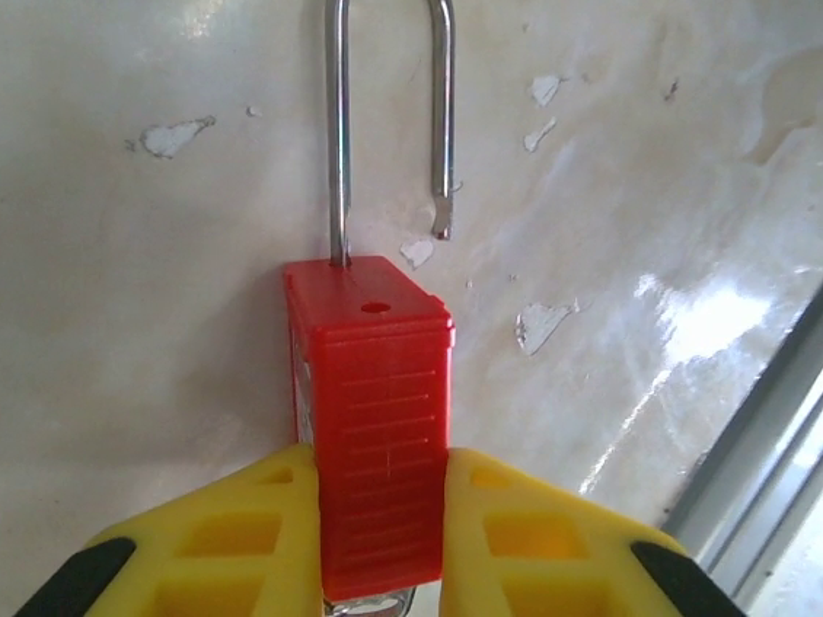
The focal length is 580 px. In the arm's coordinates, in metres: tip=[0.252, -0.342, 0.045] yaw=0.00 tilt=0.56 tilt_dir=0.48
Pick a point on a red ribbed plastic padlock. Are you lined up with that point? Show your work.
Red ribbed plastic padlock: at (375, 430)
Where the gripper would land: (381, 481)
Gap right in the image ≈ -0.005 m
Gap up in the image ≈ 0.014 m
Image right, in the arm's axes = (cos(yaw), sin(yaw)) = (cos(0.00), sin(0.00)) = (1.000, 0.000)
Image up, in the arm's axes = (-sin(yaw), cos(yaw)) = (0.000, 1.000)
Move = gap right · image right + gap up · image up = -0.005 · (1.000, 0.000) + 0.014 · (0.000, 1.000) = (-0.005, 0.014) m
Target = tip + move = (0.252, -0.342) + (-0.005, 0.014) = (0.247, -0.328) m
Length of the move = √((-0.005)² + 0.014²) = 0.015 m
Lined up (within 0.02 m)? 0.015 < 0.02, so yes
